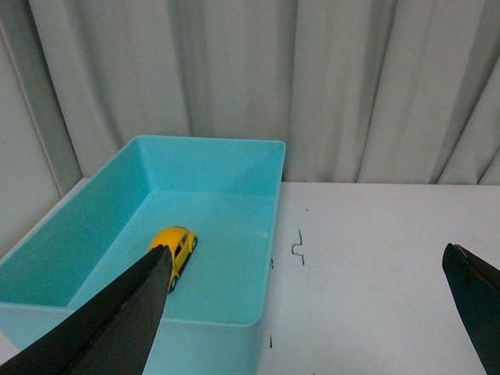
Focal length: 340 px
The sideways correction needed to align the end effector with the glossy yellow beetle toy at pixel (x=182, y=241) is five inches left.
Depth-wise, along the approach, the plain turquoise bin at pixel (x=208, y=309) lies in front of the fingers by seven inches.
Aligning the fingers with the plain turquoise bin at pixel (x=208, y=309), as seen in the wrist camera, takes a vertical move of ten inches down.
Moving straight along its axis, the tool tip reaches the level of the glossy yellow beetle toy at pixel (x=182, y=241) after ten inches.
The plain turquoise bin at pixel (x=208, y=309) lies to the gripper's left.
